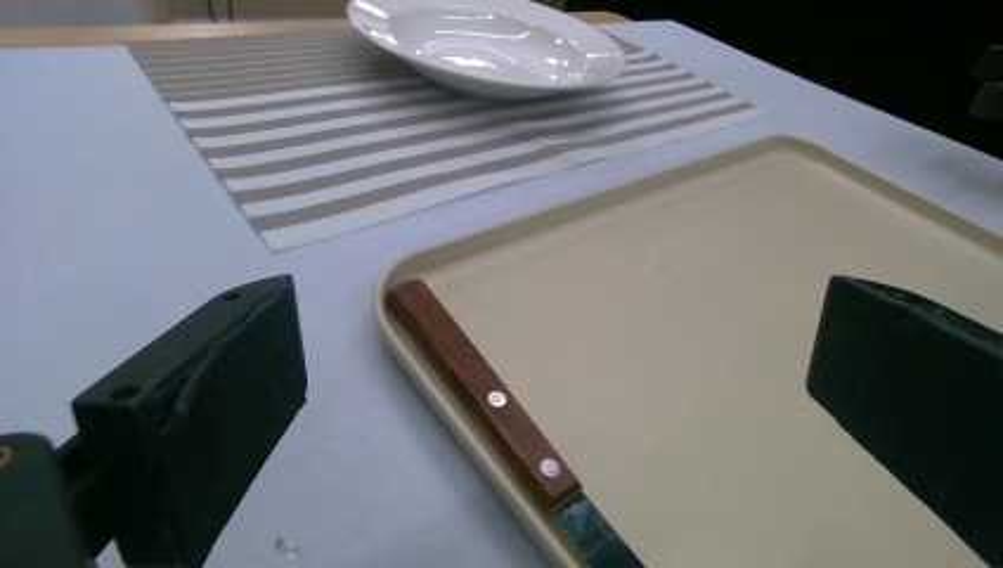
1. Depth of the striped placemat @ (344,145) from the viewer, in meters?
0.294 meters
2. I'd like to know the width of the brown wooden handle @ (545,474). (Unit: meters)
0.014 meters
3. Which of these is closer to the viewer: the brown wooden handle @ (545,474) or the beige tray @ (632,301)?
the brown wooden handle
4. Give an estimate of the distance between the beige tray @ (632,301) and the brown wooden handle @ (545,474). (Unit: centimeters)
10.9 centimeters
